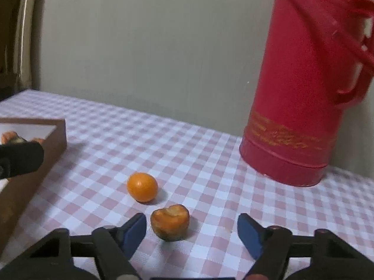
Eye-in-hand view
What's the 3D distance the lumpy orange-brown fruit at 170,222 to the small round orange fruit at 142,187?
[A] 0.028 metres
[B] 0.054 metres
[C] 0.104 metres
B
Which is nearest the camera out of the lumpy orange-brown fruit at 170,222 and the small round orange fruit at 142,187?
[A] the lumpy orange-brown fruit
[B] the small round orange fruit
A
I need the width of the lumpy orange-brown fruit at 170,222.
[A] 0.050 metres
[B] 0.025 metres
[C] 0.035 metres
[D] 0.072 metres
C
